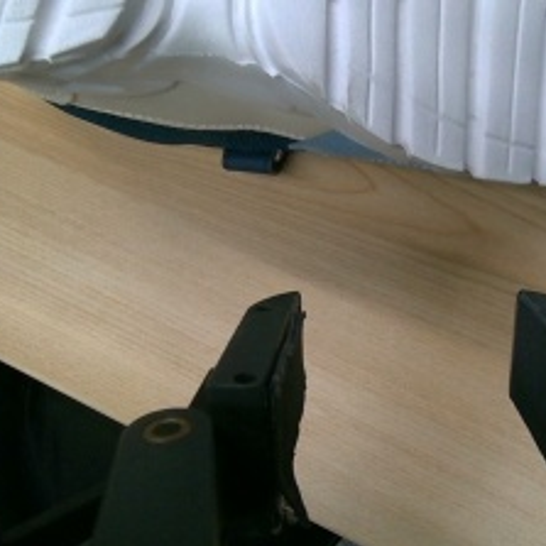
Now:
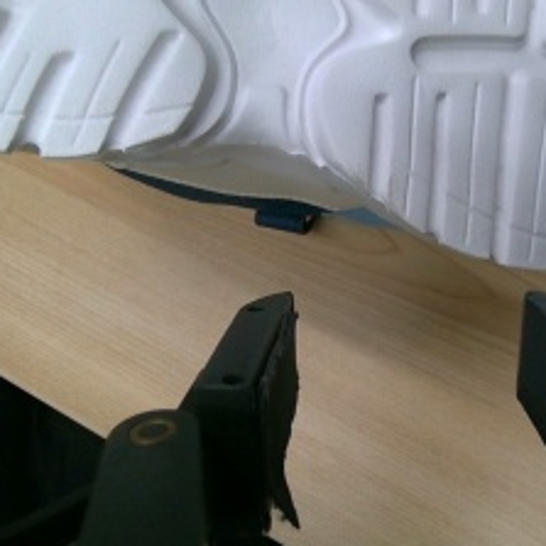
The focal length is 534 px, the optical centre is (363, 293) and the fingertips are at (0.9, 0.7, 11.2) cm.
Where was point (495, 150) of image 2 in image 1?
[465, 52]
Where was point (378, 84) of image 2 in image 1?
out of view
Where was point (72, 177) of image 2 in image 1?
[28, 131]
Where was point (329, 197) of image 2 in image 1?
[291, 121]
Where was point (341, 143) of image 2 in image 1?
[292, 44]
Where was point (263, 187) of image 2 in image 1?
[221, 116]
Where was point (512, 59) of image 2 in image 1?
out of view
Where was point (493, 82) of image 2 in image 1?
out of view
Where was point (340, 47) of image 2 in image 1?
out of view
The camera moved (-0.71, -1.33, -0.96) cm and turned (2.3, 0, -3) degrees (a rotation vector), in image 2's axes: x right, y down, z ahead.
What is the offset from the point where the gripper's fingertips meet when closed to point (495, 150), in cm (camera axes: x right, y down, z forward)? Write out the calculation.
In image 1: (465, 52)
Lens distortion: small
Corrected for the turn = (465, 52) rotated by (-2.3, 0, 3) degrees = (475, 83)
Parallax in y = 83 - 150 = -67 px
Pixels from centre = 83 - 293 = -210 px
Depth = (focal length × move down - pixels from centre × move ahead) / parallax = (534 × (-1.33) - (-210) × (-0.96)) / (-67) = (-710.22 - 201.6) / (-67) = -911.82 / (-67) = 13.6 cm
Right of the camera = (x - centre x) × depth / focal length = (495 - 363) × 13.6 / 534 = 3.4 cm
Down from the camera = (y - centre y) × depth / focal length = (150 - 293) × 13.6 / 534 = -3.6 cm
Offset = (right, down, depth) - fingertips = (3.4, -3.6, 13.6) - (0.9, 0.7, 11.2) = (2.5, -4.3, 2.4) cm
Between the fingers? no
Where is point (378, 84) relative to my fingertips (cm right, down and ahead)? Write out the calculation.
In image 1: out of view, so can't triangulate
Estimated depth ≈ 12.4 cm
Right of the camera = (x - centre x) × depth / focal length = (378 - 363) × 12.4 / 534 = 0.3 cm
Down from the camera = (y - centre y) × depth / focal length = (84 - 293) × 12.4 / 534 = -4.9 cm
Offset = (right, down, depth) - fingertips = (0.3, -4.9, 12.4) - (0.9, 0.7, 11.2) = (-0.6, -5.6, 1.2) cm
Between the fingers? no
